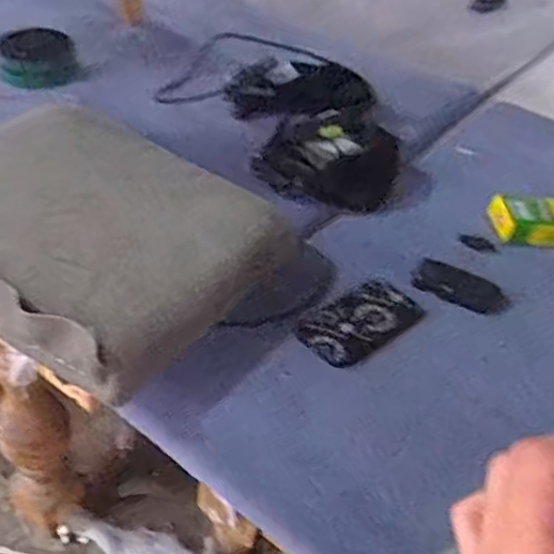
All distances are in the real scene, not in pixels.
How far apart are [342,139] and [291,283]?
0.980ft

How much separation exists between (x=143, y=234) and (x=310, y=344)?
0.776ft

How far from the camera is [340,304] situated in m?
0.849

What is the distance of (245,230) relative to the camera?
841 millimetres

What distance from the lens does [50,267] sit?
733 mm

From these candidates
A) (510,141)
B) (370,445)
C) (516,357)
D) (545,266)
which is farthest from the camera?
(510,141)

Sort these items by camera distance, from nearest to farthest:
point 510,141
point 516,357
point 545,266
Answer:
point 516,357, point 545,266, point 510,141

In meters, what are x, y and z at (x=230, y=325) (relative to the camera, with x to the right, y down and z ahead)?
(-0.055, 0.058, 0.778)

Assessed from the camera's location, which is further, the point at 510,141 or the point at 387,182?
the point at 510,141

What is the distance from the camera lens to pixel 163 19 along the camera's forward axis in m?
1.513

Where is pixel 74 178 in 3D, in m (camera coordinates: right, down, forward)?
(-0.258, -0.122, 0.852)

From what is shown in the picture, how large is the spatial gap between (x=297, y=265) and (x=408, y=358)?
6.89 inches

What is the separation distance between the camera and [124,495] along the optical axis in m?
1.340

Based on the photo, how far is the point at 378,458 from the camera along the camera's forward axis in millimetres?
713

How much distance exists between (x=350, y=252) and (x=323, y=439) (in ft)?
1.195

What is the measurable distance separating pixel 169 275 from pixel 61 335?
154 millimetres

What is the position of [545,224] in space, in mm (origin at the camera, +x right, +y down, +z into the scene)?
(366, -65, 1008)

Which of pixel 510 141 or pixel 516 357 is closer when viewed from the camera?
pixel 516 357

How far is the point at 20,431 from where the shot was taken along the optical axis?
115.0 cm

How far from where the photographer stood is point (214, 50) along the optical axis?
1.373 m

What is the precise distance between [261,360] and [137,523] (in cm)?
76.2

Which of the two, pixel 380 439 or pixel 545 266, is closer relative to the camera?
pixel 380 439

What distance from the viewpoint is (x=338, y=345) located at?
0.813 m
